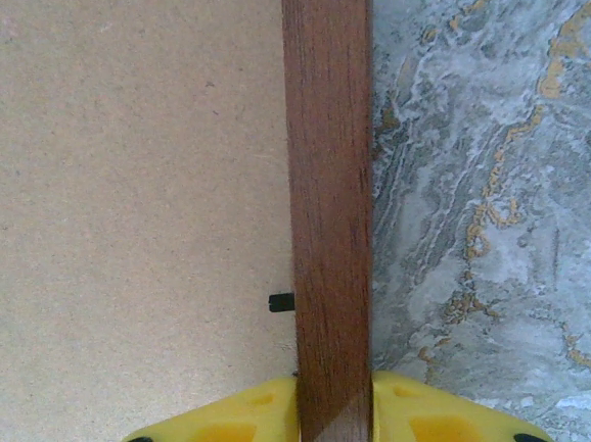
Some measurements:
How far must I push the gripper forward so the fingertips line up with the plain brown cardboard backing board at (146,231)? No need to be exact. 0.02 m
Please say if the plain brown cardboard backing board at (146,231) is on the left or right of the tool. Left
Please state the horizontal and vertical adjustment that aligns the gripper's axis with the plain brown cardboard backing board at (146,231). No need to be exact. Left: 0.05 m and up: 0.03 m
